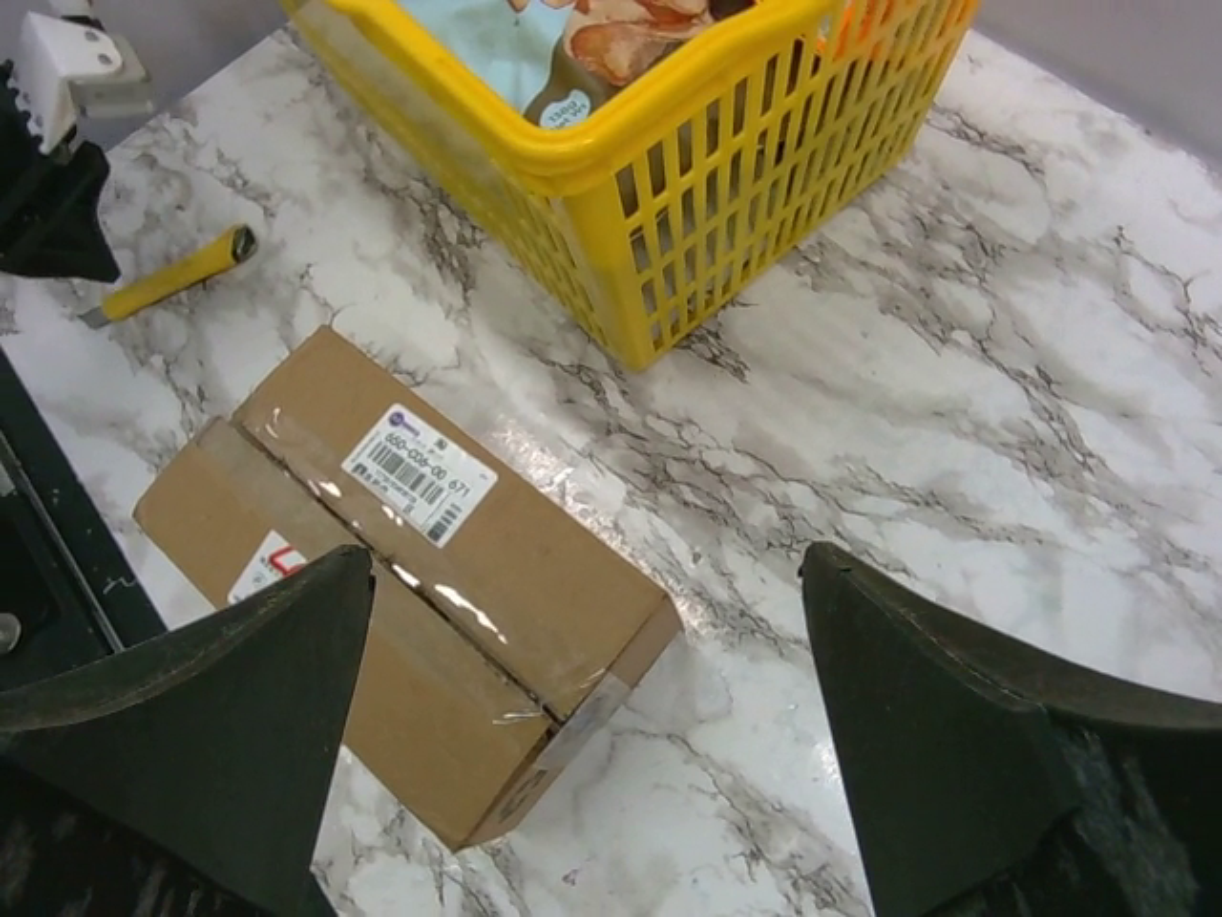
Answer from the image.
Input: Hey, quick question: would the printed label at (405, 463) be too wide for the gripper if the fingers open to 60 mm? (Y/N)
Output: N.
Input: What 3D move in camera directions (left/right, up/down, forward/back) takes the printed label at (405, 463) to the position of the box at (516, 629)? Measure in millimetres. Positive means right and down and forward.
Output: (62, 76, -40)
